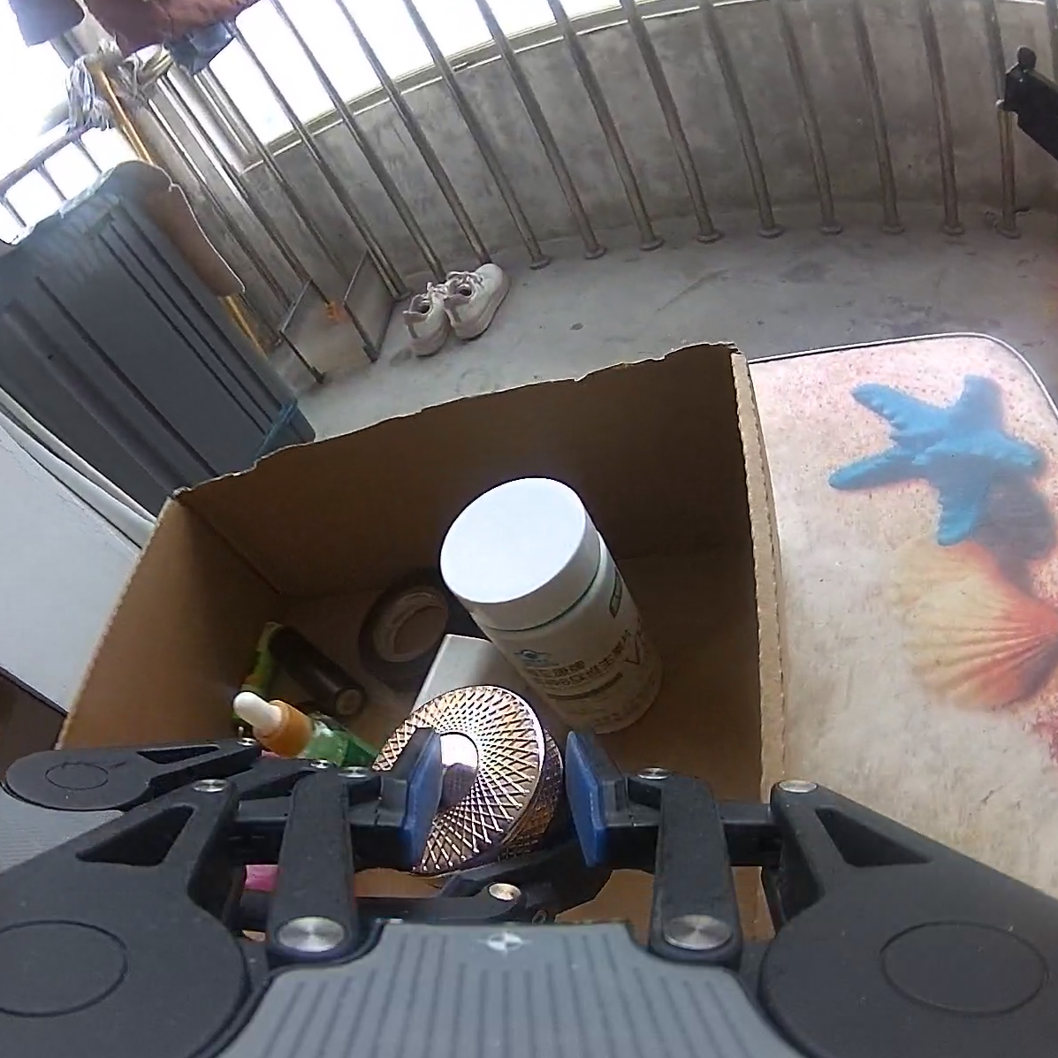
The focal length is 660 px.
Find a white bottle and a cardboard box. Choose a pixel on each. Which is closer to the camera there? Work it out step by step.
White bottle: at (528, 563), depth: about 19.5 cm
Cardboard box: at (297, 539), depth: about 34.2 cm
Compare the depths: 19.5 < 34.2
Closer to the camera: white bottle
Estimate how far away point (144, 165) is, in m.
0.831
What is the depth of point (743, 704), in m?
0.247
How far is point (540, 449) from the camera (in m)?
0.262
